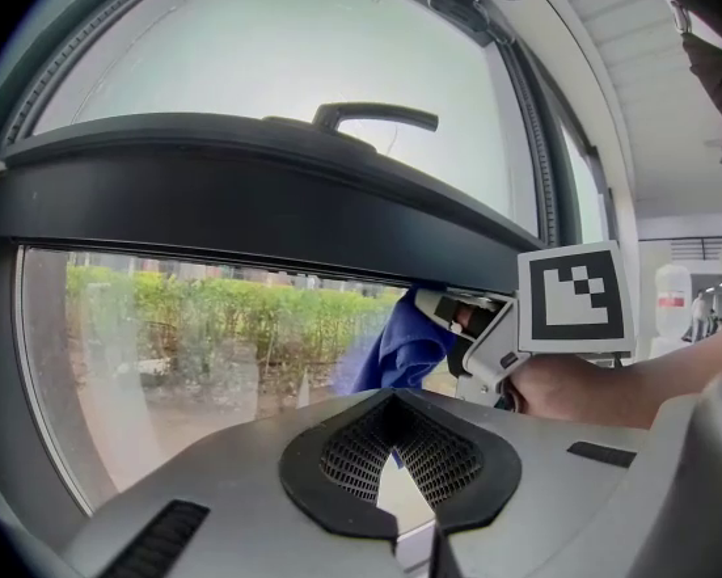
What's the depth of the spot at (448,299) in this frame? 0.164 meters, roughly.
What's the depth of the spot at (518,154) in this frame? 0.299 meters, roughly.
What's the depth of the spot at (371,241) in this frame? 0.178 meters, roughly.
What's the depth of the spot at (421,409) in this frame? 0.078 meters, roughly.
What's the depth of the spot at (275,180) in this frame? 0.135 meters, roughly.
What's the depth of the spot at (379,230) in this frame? 0.175 meters, roughly.
